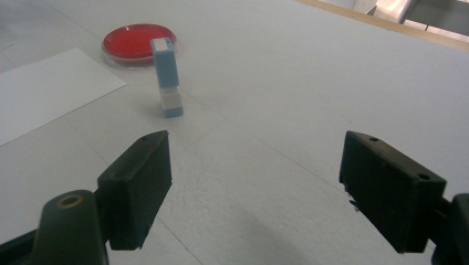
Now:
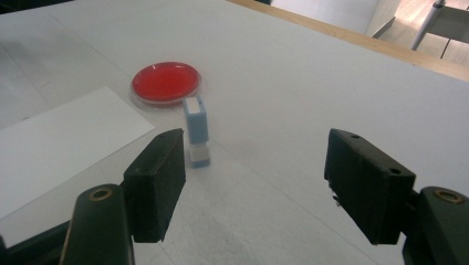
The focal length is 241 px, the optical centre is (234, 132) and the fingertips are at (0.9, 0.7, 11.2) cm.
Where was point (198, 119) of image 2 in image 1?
[165, 57]
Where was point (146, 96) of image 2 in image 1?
[118, 53]
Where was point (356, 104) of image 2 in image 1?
[334, 63]
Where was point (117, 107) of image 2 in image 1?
[88, 67]
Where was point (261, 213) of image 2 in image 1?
[234, 156]
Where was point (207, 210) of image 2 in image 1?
[178, 154]
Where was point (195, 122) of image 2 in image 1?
[162, 60]
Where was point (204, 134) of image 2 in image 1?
[173, 76]
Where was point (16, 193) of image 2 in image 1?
out of view
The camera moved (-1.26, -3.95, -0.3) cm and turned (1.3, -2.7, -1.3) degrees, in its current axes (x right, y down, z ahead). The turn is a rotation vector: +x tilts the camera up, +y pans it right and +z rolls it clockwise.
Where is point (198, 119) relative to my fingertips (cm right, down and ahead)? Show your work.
In image 1: (165, 57)
Lens distortion: small
Corrected for the turn = (165, 57) rotated by (-1.3, 2.7, 1.3) degrees = (179, 62)
Shift in y = 62 - 119 = -57 px
Pixels from centre = 62 - 132 = -70 px
Depth = (focal length · move down - pixels from centre · move ahead) / shift = (241 · (-3.95) - (-70) · (-0.3)) / (-57) = (-951.95 - 21) / (-57) = -972.95 / (-57) = 17.1 cm
Right of the camera = (x - centre x) · depth / focal length = (198 - 234) · 17.1 / 241 = -2.6 cm
Down from the camera = (y - centre y) · depth / focal length = (119 - 132) · 17.1 / 241 = -0.9 cm
From the fingertips = (right, down, depth) - fingertips = (-2.6, -0.9, 17.1) - (0.9, 0.7, 11.2) = (-3.5, -1.6, 5.9) cm
Between the fingers? no
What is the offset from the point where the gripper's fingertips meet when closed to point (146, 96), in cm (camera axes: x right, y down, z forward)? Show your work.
In image 1: (118, 53)
Lens distortion: small
Corrected for the turn = (118, 53) rotated by (-1.3, 2.7, 1.3) degrees = (134, 58)
Shift in y = 58 - 96 = -38 px
Pixels from centre = 58 - 132 = -74 px
Depth = (focal length · move down - pixels from centre · move ahead) / shift = (241 · (-3.95) - (-74) · (-0.3)) / (-38) = (-951.95 - 22.2) / (-38) = -974.15 / (-38) = 25.6 cm
Right of the camera = (x - centre x) · depth / focal length = (146 - 234) · 25.6 / 241 = -9.3 cm
Down from the camera = (y - centre y) · depth / focal length = (96 - 132) · 25.6 / 241 = -3.8 cm
From the fingertips = (right, down, depth) - fingertips = (-9.3, -3.8, 25.6) - (0.9, 0.7, 11.2) = (-10.2, -4.5, 14.4) cm
Between the fingers? no
